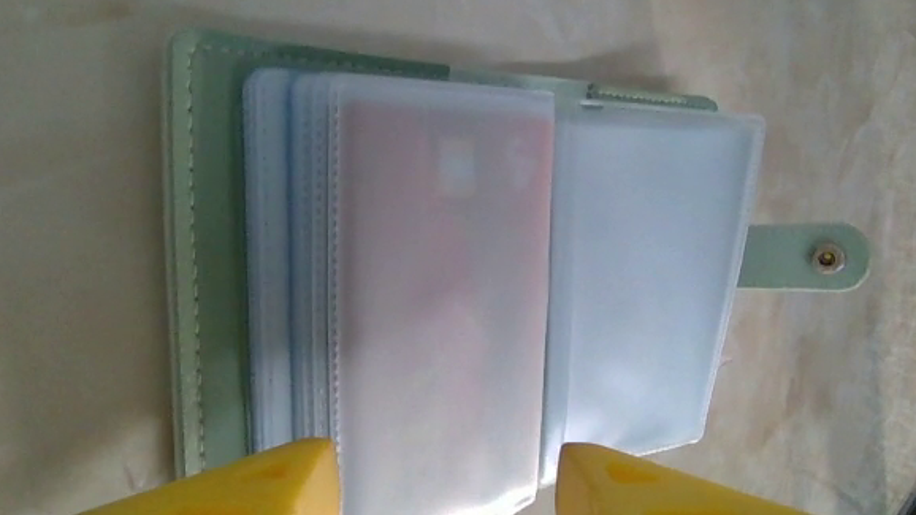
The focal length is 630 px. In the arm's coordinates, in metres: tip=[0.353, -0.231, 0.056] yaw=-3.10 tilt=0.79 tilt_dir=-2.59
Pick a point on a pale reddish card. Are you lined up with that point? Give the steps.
Pale reddish card: pixel (438, 319)
Going straight down, the gripper lands at: (353, 422)
Offset right in the image ~ 0.020 m
Offset up in the image ~ 0.016 m
Image right, in the arm's axes = (cos(yaw), sin(yaw)) = (cos(-3.10), sin(-3.10)) = (-0.999, -0.042)
Image up, in the arm's axes = (-sin(yaw), cos(yaw)) = (0.042, -0.999)
Move = offset right * image right + offset up * image up = 0.020 * (-0.999, -0.042) + 0.016 * (0.042, -0.999) = (-0.019, -0.017) m
Goal = tip + move = (0.353, -0.231) + (-0.019, -0.017) = (0.334, -0.248) m
Distance to move = sqrt((-0.019)**2 + (-0.017)**2) = 0.025 m
Lined up (within 0.02 m)? 0.025 >= 0.02, so no
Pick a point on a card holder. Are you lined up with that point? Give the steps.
Card holder: pixel (200, 287)
Going straight down, the gripper lands at: (353, 422)
Offset right in the image ~ -0.023 m
Offset up in the image ~ 0.026 m
Image right, in the arm's axes = (cos(yaw), sin(yaw)) = (cos(-3.10), sin(-3.10)) = (-0.999, -0.042)
Image up, in the arm's axes = (-sin(yaw), cos(yaw)) = (0.042, -0.999)
Move = offset right * image right + offset up * image up = -0.023 * (-0.999, -0.042) + 0.026 * (0.042, -0.999) = (0.024, -0.025) m
Goal = tip + move = (0.353, -0.231) + (0.024, -0.025) = (0.377, -0.256) m
Distance to move = sqrt(0.024**2 + (-0.025)**2) = 0.035 m
Lined up (within 0.02 m)? 0.035 >= 0.02, so no
